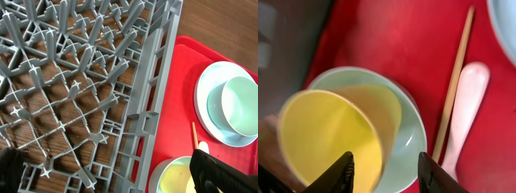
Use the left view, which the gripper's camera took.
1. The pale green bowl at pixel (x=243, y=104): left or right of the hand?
Right.
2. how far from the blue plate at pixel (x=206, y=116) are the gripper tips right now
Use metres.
About 0.338 metres.
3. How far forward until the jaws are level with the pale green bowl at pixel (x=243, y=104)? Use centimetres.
About 27.1 centimetres.
